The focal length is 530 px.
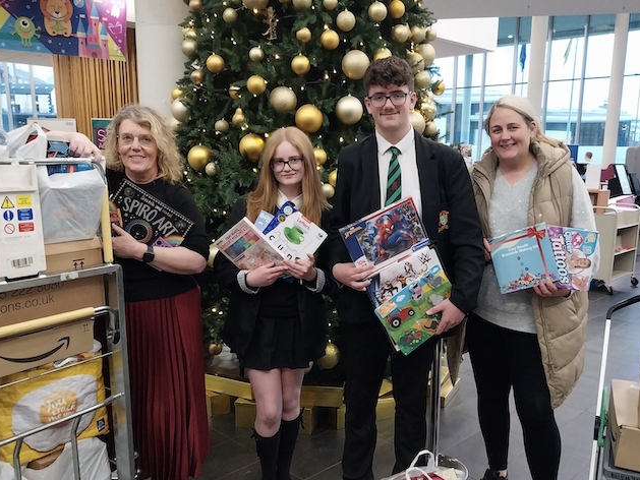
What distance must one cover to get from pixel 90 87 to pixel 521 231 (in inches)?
292

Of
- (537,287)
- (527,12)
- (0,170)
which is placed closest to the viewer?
(0,170)

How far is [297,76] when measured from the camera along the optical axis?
2.85m

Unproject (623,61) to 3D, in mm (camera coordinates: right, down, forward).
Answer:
(7198, -4239, 12563)

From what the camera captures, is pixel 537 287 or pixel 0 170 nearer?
pixel 0 170

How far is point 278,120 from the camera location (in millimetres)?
2873

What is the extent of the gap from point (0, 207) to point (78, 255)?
0.28 metres

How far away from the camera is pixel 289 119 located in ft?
9.58

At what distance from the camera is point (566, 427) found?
10.1 ft

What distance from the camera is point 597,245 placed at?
1.87 metres

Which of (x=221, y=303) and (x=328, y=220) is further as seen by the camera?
(x=221, y=303)

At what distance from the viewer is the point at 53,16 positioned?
3.35m

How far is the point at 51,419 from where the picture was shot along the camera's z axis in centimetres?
159

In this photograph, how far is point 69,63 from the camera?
756 centimetres

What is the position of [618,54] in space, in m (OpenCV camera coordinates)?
(7.06, -4.40, 12.54)

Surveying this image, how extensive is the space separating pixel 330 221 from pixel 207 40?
1517mm

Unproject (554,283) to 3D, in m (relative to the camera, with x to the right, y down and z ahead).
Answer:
(0.82, 0.15, 1.86)

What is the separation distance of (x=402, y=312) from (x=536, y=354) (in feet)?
1.75

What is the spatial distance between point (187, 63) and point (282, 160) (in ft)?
4.73

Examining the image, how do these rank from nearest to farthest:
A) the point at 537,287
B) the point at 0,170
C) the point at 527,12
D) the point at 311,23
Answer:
1. the point at 0,170
2. the point at 537,287
3. the point at 311,23
4. the point at 527,12

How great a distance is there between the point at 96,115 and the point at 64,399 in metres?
7.02

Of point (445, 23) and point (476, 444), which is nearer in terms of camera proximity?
point (476, 444)

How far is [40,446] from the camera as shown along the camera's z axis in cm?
163
